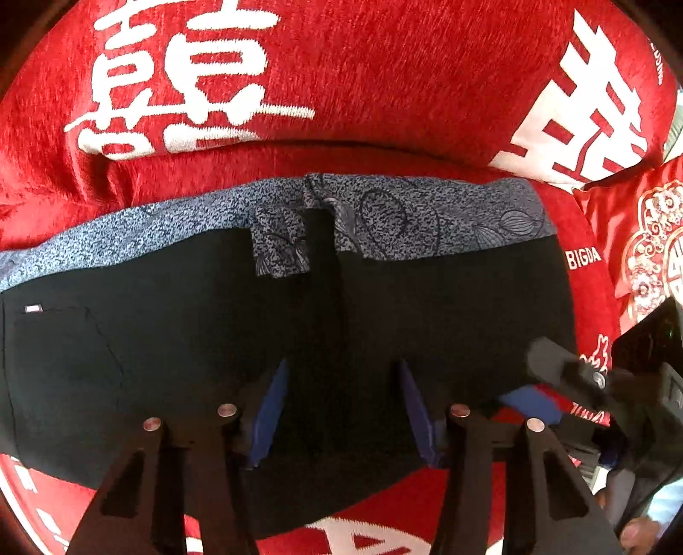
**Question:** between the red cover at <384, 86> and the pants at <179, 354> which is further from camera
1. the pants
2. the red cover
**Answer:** 2. the red cover

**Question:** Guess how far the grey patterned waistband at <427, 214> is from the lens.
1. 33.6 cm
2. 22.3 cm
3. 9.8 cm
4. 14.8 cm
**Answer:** 4. 14.8 cm

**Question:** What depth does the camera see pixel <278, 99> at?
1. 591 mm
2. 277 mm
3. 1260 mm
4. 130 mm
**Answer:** 4. 130 mm

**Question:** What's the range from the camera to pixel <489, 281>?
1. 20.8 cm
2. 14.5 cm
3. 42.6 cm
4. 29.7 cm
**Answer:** 2. 14.5 cm

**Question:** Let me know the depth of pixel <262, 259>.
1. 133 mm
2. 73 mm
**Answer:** 1. 133 mm

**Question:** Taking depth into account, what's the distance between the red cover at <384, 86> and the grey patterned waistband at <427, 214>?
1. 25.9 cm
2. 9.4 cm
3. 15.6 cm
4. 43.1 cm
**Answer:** 2. 9.4 cm

